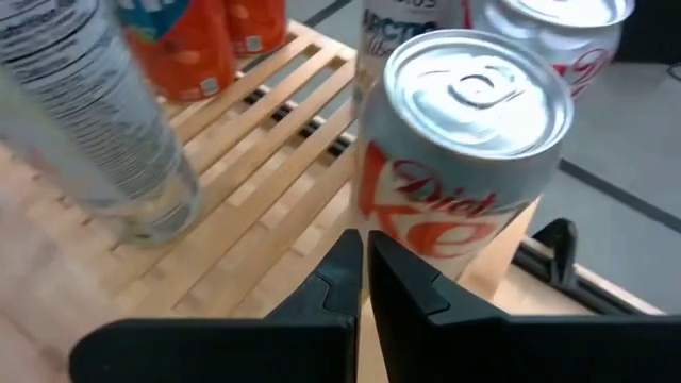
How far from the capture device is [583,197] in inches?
55.75

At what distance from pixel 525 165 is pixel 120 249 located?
20.9 cm

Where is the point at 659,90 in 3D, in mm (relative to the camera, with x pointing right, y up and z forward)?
(1675, 507, 1780)

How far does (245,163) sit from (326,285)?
178mm

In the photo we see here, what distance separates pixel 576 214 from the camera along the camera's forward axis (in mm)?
1371

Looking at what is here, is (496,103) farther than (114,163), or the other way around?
(114,163)

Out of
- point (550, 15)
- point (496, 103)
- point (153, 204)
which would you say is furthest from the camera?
point (153, 204)

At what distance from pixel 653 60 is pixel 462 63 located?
8.284ft

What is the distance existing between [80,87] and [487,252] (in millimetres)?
210

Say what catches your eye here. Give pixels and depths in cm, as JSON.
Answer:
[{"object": "silver Diet Coke can", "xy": [467, 138], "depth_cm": 9.5}]

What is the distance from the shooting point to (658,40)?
1.769 meters

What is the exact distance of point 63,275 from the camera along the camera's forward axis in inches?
13.89

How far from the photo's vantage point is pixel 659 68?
187.4 centimetres

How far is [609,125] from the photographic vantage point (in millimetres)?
1646

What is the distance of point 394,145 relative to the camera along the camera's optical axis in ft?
0.343

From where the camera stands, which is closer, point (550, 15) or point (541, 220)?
point (550, 15)

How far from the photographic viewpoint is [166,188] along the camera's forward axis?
6.71 inches

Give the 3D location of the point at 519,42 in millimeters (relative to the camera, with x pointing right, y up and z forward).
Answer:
(67, 54, 126)
